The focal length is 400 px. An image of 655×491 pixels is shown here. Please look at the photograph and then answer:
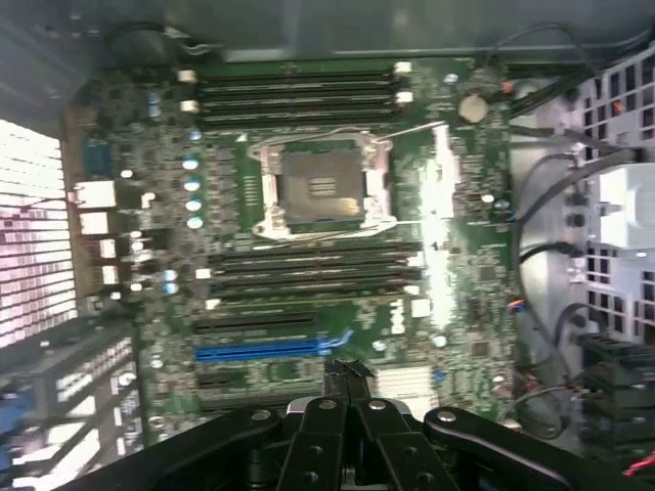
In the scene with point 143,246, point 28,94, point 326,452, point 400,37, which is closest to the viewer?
point 326,452

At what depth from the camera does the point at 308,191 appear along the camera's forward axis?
291 mm

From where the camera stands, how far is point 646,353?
23.0 cm

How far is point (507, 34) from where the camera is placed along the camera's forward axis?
0.267m

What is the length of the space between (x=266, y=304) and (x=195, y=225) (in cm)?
7.5

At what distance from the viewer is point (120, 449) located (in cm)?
26.2

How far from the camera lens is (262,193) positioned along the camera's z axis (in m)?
0.290

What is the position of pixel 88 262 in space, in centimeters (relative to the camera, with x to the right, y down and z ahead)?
(-15.8, 0.8, 26.5)

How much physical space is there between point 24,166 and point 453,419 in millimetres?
242

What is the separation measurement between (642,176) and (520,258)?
4.03 inches

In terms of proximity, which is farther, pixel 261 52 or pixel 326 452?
pixel 261 52

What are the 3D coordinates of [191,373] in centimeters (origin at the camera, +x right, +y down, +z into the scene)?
(-9.9, 9.1, 29.5)

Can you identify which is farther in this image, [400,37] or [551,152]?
[551,152]

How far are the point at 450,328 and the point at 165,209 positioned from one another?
22.9cm

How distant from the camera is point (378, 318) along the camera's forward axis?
302mm

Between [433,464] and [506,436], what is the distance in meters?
0.025

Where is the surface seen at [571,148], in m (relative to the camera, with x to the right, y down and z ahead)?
(0.195, -0.081, 0.317)

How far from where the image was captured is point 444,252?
30.2 centimetres

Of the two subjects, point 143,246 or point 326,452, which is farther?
point 143,246

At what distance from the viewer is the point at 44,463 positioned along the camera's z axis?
7.49 inches

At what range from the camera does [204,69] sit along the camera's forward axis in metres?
0.280

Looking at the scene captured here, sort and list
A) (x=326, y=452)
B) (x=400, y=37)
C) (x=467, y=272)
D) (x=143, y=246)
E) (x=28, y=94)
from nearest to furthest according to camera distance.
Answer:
(x=326, y=452) → (x=28, y=94) → (x=400, y=37) → (x=143, y=246) → (x=467, y=272)

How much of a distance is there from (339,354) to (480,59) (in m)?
0.242
